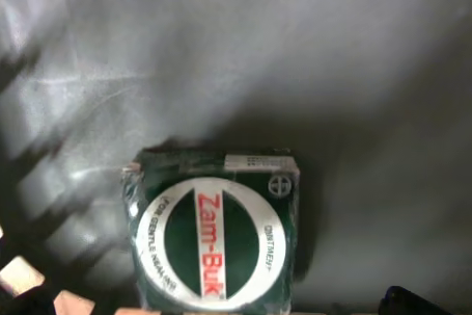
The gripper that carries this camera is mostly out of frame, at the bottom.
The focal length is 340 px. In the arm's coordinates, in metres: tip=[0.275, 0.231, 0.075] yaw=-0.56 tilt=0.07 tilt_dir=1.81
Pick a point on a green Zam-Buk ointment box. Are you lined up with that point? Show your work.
Green Zam-Buk ointment box: pixel (214, 231)
Spot straight below the gripper: (216, 243)
Error right in the picture ≈ -0.001 m
Error up in the picture ≈ 0.005 m
Picture right, in the arm's axes = (cos(yaw), sin(yaw)) = (cos(-0.56), sin(-0.56)) = (0.847, -0.531)
Picture up, in the arm's axes = (-sin(yaw), cos(yaw)) = (0.531, 0.847)
Move = error right * picture right + error up * picture up = -0.001 * (0.847, -0.531) + 0.005 * (0.531, 0.847) = (0.002, 0.005) m
Target = tip + move = (0.275, 0.231) + (0.002, 0.005) = (0.277, 0.236) m
Distance to move = sqrt(0.002^2 + 0.005^2) = 0.005 m
Lined up (within 0.02 m)? 0.005 < 0.02, so yes
